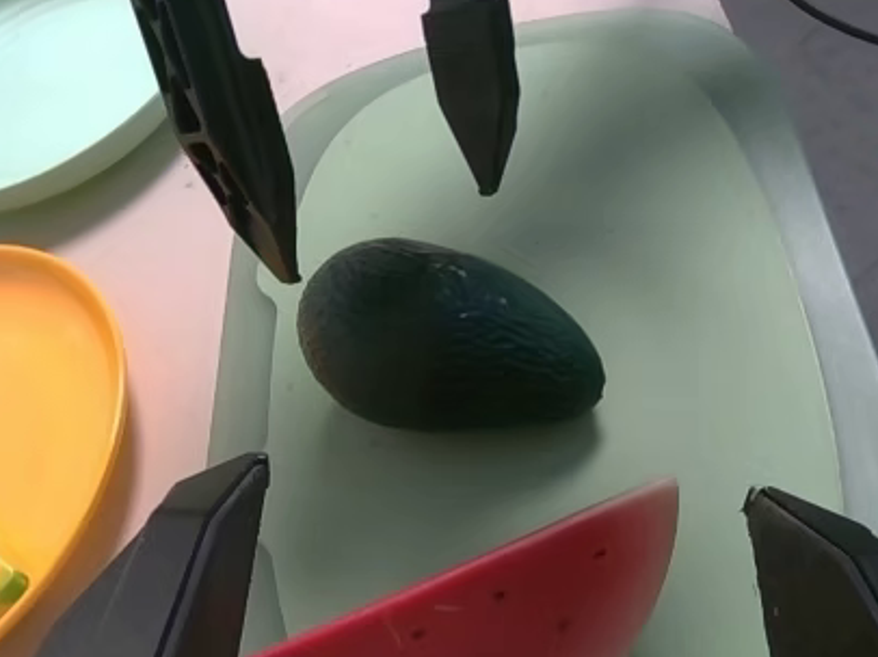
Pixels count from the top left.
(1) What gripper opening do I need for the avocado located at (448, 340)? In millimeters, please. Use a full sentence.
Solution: The real width of the avocado located at (448, 340) is roughly 55 mm.
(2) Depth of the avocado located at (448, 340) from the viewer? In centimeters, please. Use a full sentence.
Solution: The range from the camera to the avocado located at (448, 340) is 23.9 cm.
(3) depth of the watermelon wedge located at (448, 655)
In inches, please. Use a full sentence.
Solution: The depth of the watermelon wedge located at (448, 655) is 7.5 in.
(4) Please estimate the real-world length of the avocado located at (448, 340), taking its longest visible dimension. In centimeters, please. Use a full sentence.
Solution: At its longest, the avocado located at (448, 340) measures roughly 9.3 cm.
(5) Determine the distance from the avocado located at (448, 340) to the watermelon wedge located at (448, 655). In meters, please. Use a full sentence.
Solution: The vector from the avocado located at (448, 340) to the watermelon wedge located at (448, 655) has a length of 0.091 m.
